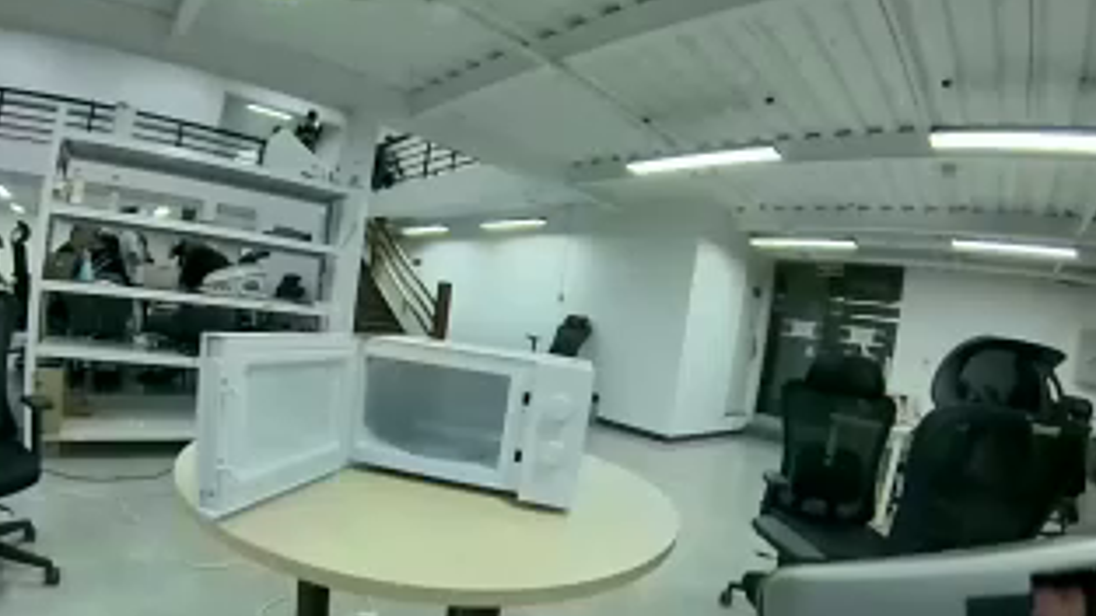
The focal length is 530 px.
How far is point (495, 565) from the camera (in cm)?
67.1
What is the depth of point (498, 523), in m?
0.82
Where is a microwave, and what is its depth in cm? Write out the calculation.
Pixel: (288, 404)
Opposite edges: (197, 425), (586, 425)
Apparent size = 586 − 197 = 389 px
Actual size ≈ 58.6 cm
Depth = focal length × actual size / apparent size = 530 × 58.6 / 389 = 79.8 cm
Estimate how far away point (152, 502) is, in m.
2.35
